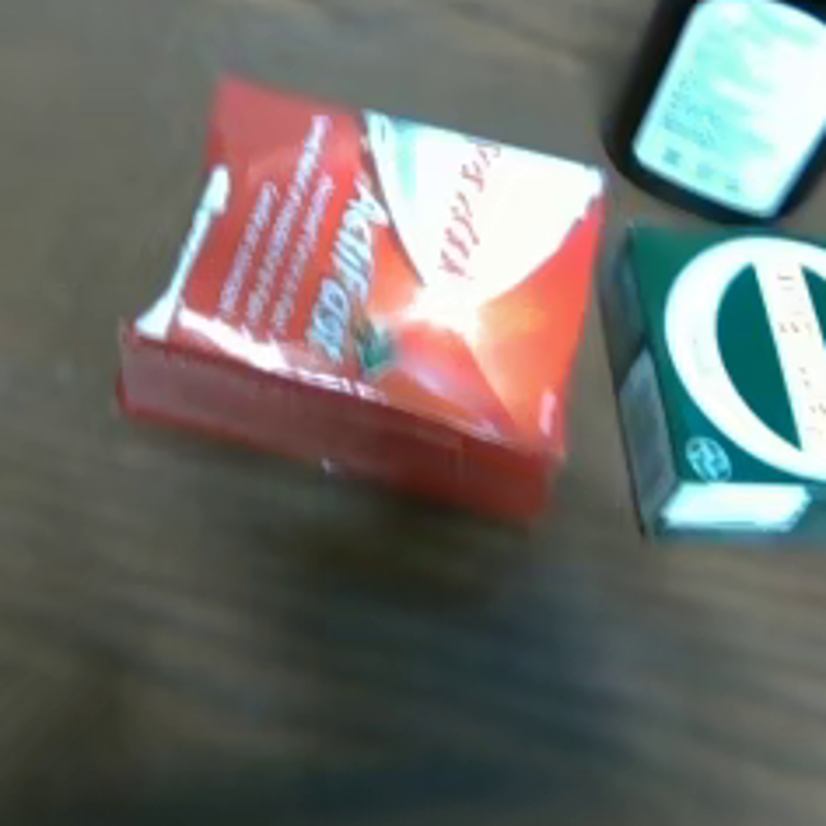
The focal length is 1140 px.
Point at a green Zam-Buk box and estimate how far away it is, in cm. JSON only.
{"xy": [792, 421], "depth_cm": 22.0}
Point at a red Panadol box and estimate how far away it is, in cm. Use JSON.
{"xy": [365, 327], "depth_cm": 21.2}
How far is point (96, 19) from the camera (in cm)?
29.3
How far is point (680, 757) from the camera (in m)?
0.204
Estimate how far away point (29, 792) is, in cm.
18.8
